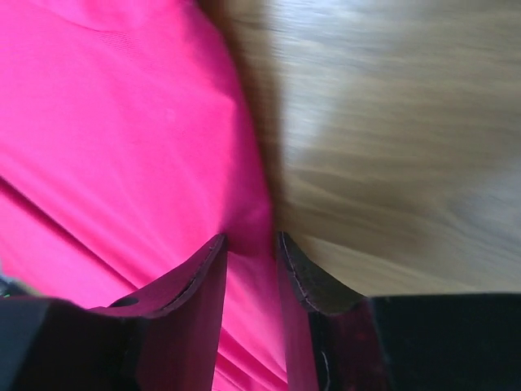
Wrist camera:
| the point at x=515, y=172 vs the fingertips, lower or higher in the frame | higher |
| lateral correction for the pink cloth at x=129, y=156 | left |
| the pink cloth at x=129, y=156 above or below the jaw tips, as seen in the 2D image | above |
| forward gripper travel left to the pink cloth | 70 millimetres |
